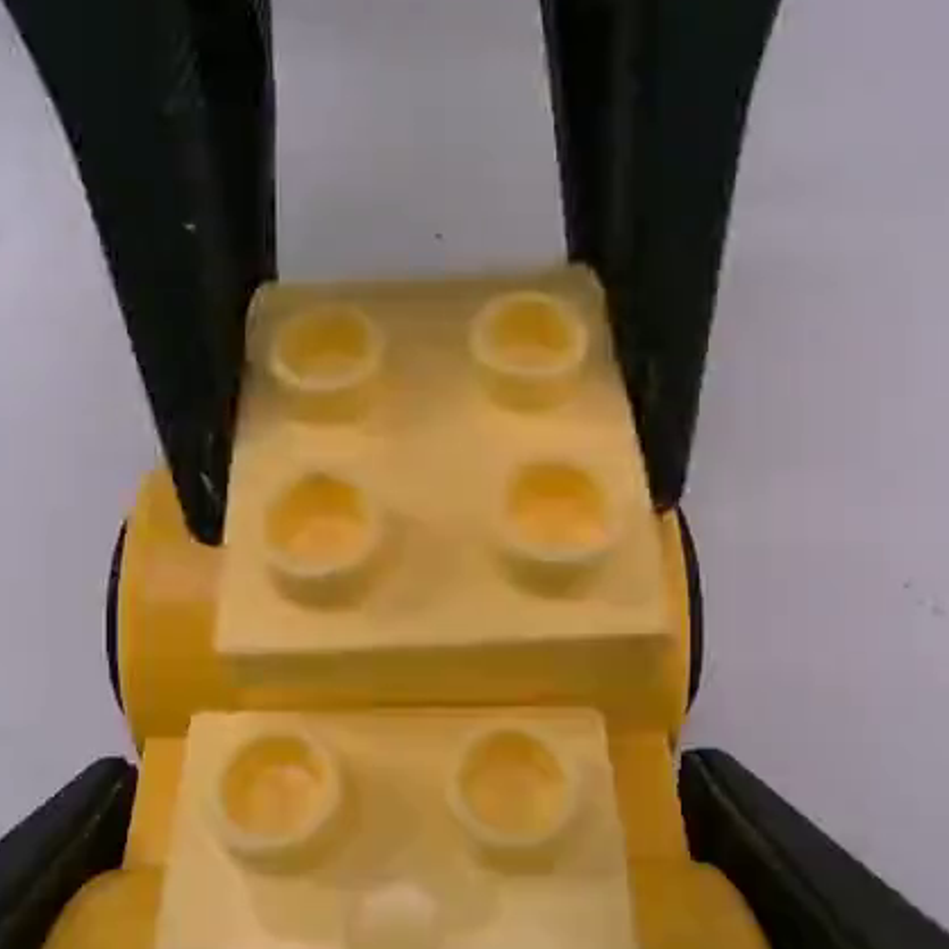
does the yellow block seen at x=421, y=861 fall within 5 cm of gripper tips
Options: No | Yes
Yes
